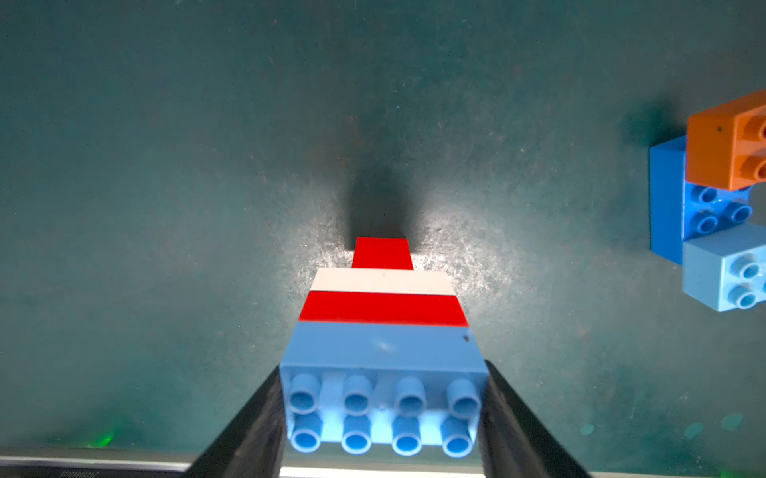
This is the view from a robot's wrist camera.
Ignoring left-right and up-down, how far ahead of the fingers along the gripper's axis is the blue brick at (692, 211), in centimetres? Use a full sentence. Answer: For the fingertips to be even with the blue brick at (692, 211), the arm must advance 6.4 cm.
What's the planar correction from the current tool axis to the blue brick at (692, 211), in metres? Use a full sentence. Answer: In the gripper's frame, pointing the fingers straight at the blue brick at (692, 211) calls for a shift of 0.160 m to the right and 0.035 m up.
